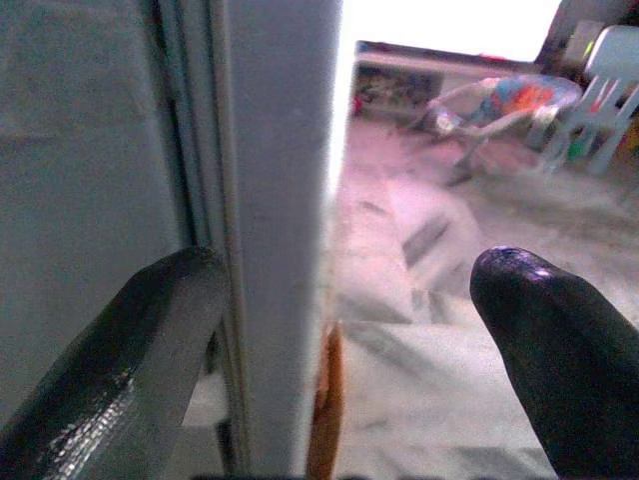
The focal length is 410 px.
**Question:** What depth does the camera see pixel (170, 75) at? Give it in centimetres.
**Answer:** 9.0 cm.

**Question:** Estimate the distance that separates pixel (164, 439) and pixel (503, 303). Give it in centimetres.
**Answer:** 7.2 cm.

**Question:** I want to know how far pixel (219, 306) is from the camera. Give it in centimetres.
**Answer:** 10.0 cm.

